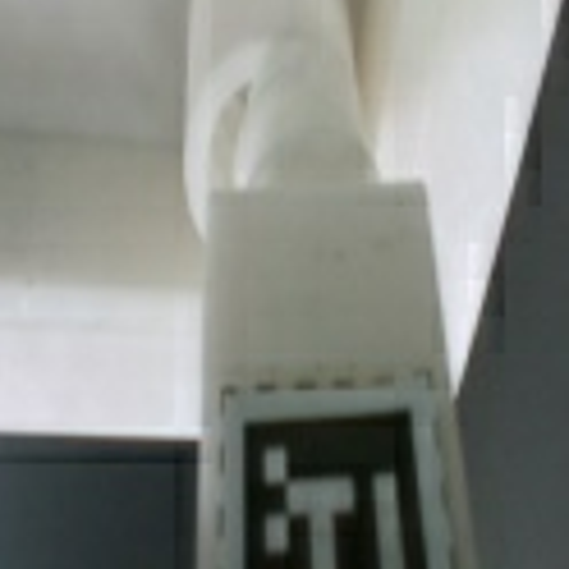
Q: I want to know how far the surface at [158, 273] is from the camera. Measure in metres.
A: Around 0.150 m.
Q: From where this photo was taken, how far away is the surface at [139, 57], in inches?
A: Around 6.1 in.
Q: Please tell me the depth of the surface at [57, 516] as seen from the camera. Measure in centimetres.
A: Around 22.6 cm.
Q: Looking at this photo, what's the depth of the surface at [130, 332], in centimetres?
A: Around 15.2 cm.
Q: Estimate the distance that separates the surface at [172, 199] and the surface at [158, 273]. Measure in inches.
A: Around 0.5 in.
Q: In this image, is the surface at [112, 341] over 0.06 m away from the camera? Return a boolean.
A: True
